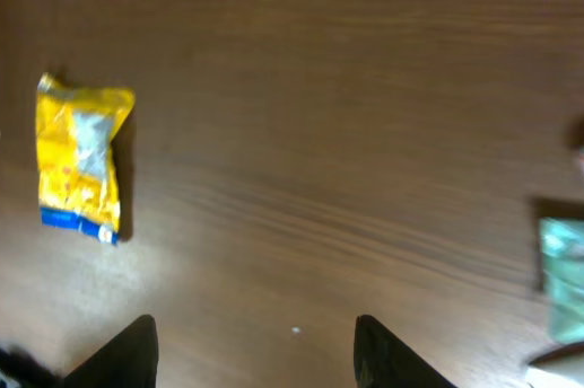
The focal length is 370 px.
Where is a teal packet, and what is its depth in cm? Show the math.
Location: (576, 240)
Edges: (577, 220), (577, 341)
Size in pixels = 341 − 220 = 121 px
Real size ≈ 7.9 cm
Depth = focal length × real size ÷ size in pixels = 370 × 7.9 ÷ 121 = 24.2 cm
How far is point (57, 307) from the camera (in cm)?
49.5
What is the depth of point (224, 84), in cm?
33.0
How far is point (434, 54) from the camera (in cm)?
25.9
